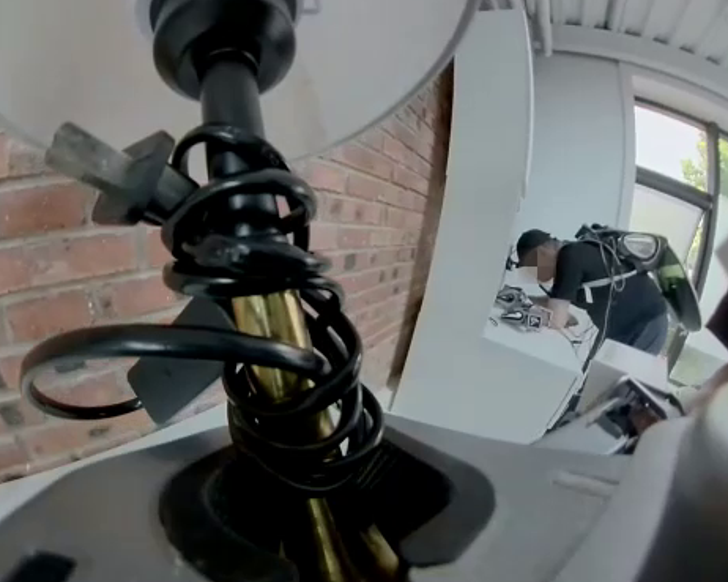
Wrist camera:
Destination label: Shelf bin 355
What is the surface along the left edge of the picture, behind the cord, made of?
It is a wall of reddish bricks.
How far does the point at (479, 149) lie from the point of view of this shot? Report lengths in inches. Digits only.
27.5
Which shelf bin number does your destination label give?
The label gives shelf bin 355.
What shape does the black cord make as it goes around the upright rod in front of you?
It winds around the rod in a loose spiral of loops.
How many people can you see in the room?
One person.
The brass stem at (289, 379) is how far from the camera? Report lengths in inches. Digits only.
2.7
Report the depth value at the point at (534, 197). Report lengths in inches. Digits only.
63.0
